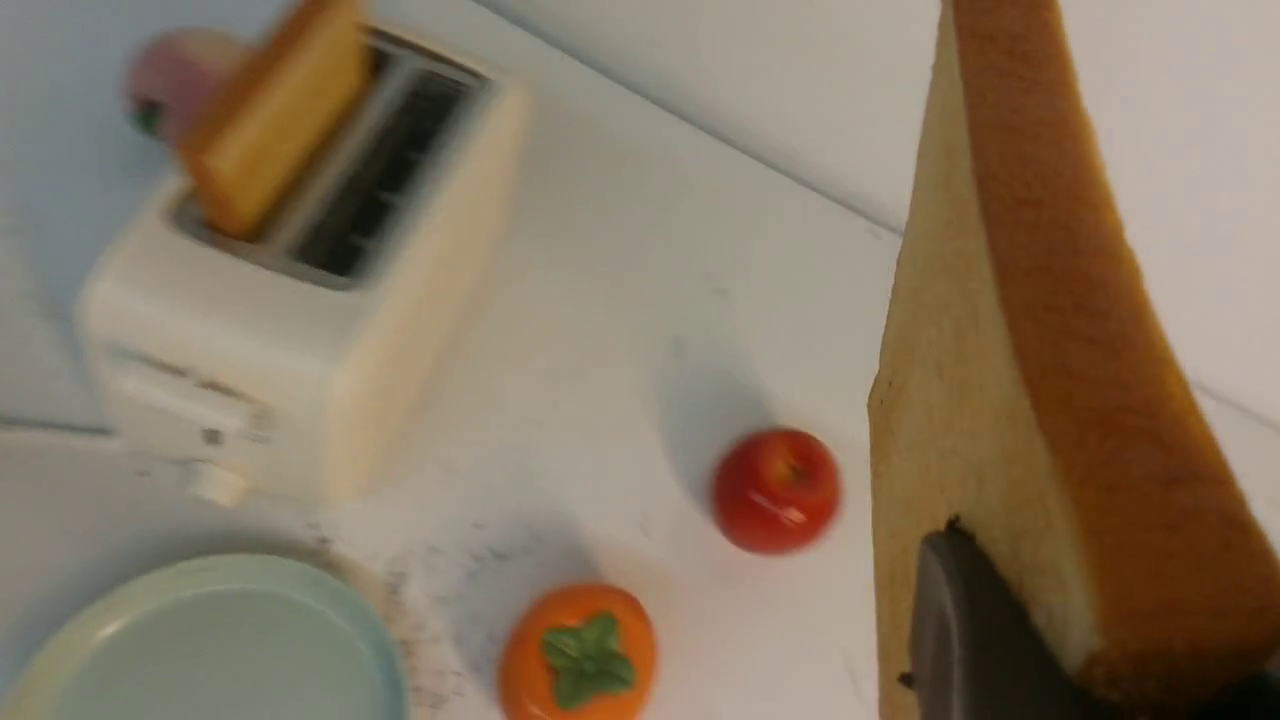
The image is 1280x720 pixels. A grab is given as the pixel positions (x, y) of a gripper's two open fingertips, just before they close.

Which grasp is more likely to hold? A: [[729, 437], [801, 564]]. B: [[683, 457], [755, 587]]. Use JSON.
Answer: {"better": "A", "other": "slips"}

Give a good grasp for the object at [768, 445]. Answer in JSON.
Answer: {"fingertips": [[717, 444], [826, 551]]}

